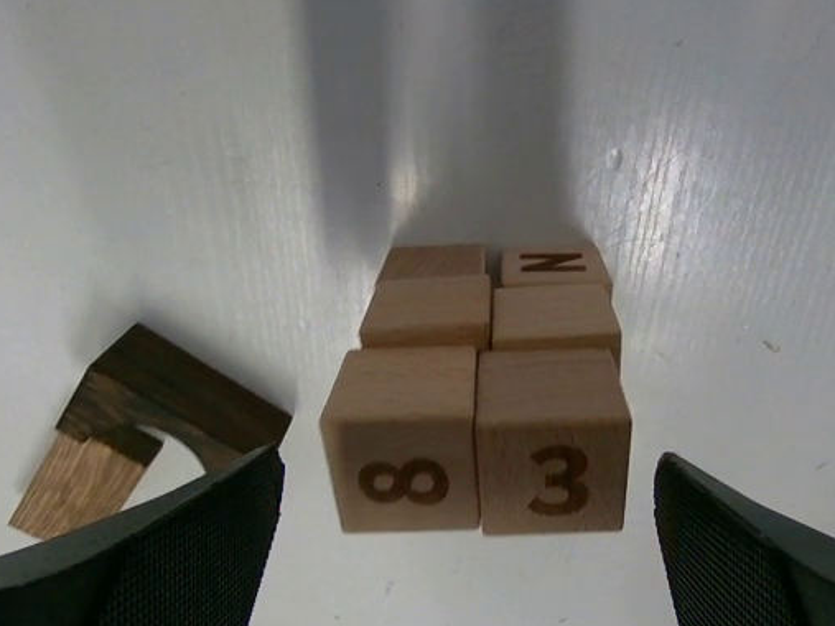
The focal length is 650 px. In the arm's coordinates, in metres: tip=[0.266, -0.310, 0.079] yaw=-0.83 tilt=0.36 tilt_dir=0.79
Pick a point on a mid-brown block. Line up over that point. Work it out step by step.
Mid-brown block: at (552, 424)
Going straight down, the gripper lands at: (464, 459)
Offset right in the picture ≈ 0.018 m
Offset up in the picture ≈ 0.021 m
Picture right, in the arm's axes = (cos(yaw), sin(yaw)) = (cos(-0.83), sin(-0.83)) = (0.675, -0.738)
Picture up, in the arm's axes = (-sin(yaw), cos(yaw)) = (0.738, 0.675)
Move = offset right × picture right + offset up × picture up = 0.018 × (0.675, -0.738) + 0.021 × (0.738, 0.675) = (0.028, 0.001) m
Goal = tip + move = (0.266, -0.310) + (0.028, 0.001) = (0.294, -0.309) m
Length of the move = √(0.028² + 0.001²) = 0.028 m
Lined up to begin with (within 0.02 m)? 0.028 ≥ 0.02, so no
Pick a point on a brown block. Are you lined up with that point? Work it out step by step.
Brown block: at (534, 317)
Going straight down, the gripper lands at: (464, 459)
Offset right in the picture ≈ 0.016 m
Offset up in the picture ≈ 0.026 m
Picture right, in the arm's axes = (cos(yaw), sin(yaw)) = (cos(-0.83), sin(-0.83)) = (0.675, -0.738)
Picture up, in the arm's axes = (-sin(yaw), cos(yaw)) = (0.738, 0.675)
Move = offset right × picture right + offset up × picture up = 0.016 × (0.675, -0.738) + 0.026 × (0.738, 0.675) = (0.030, 0.006) m
Goal = tip + move = (0.266, -0.310) + (0.030, 0.006) = (0.296, -0.304) m
Length of the move = √(0.030² + 0.006²) = 0.031 m
Lined up (within 0.02 m)? 0.031 ≥ 0.02, so no
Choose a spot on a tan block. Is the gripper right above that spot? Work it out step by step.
Tan block: at (447, 312)
Going straight down, the gripper lands at: (464, 459)
Offset right in the picture ≈ -0.005 m
Offset up in the picture ≈ 0.029 m
Picture right, in the arm's axes = (cos(yaw), sin(yaw)) = (cos(-0.83), sin(-0.83)) = (0.675, -0.738)
Picture up, in the arm's axes = (-sin(yaw), cos(yaw)) = (0.738, 0.675)
Move = offset right × picture right + offset up × picture up = -0.005 × (0.675, -0.738) + 0.029 × (0.738, 0.675) = (0.018, 0.023) m
Goal = tip + move = (0.266, -0.310) + (0.018, 0.023) = (0.284, -0.287) m
Length of the move = √(0.018² + 0.023²) = 0.029 m
Lined up (within 0.02 m)? 0.029 ≥ 0.02, so no
